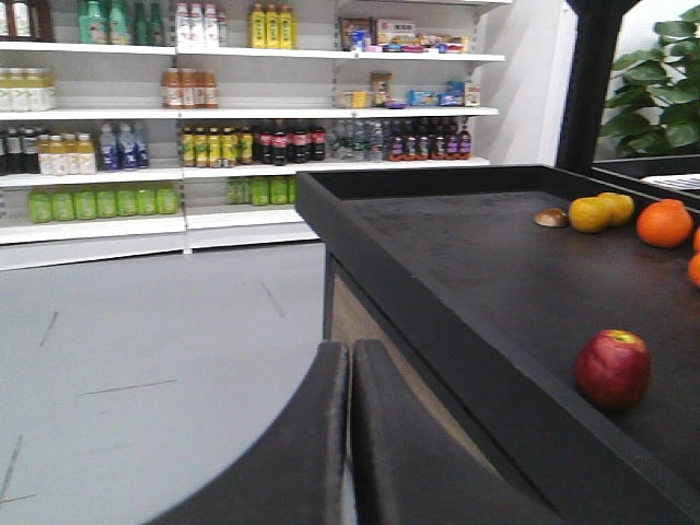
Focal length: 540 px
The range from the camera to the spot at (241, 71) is 2.97 meters.
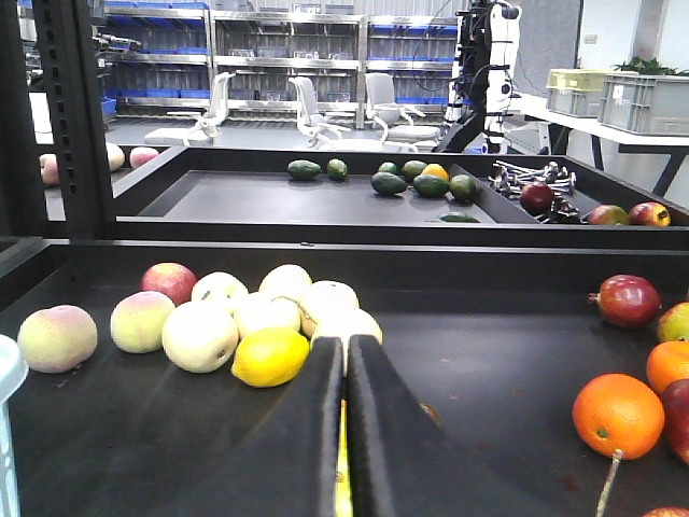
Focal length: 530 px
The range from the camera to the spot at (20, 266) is 0.76 meters.
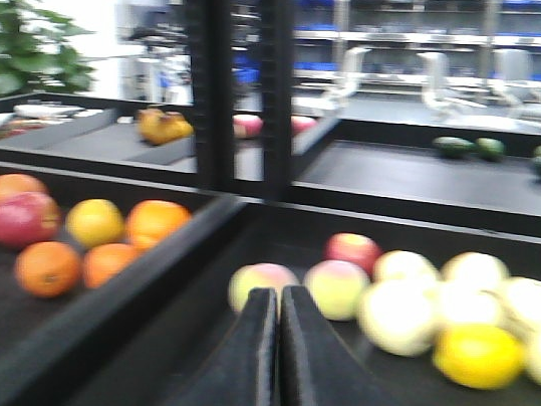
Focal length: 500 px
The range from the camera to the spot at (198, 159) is 0.91 meters.
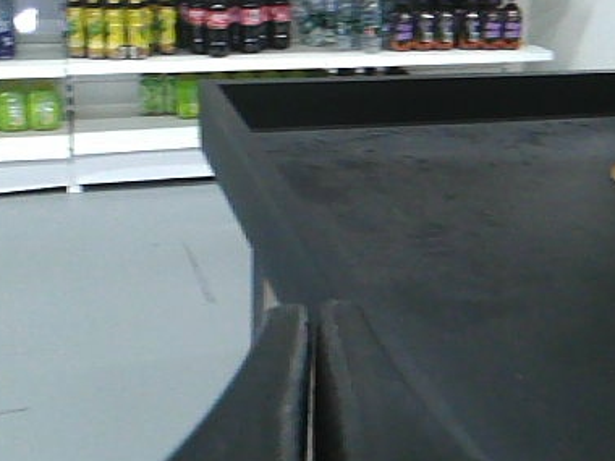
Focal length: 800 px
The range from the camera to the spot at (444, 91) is 1.21 meters.
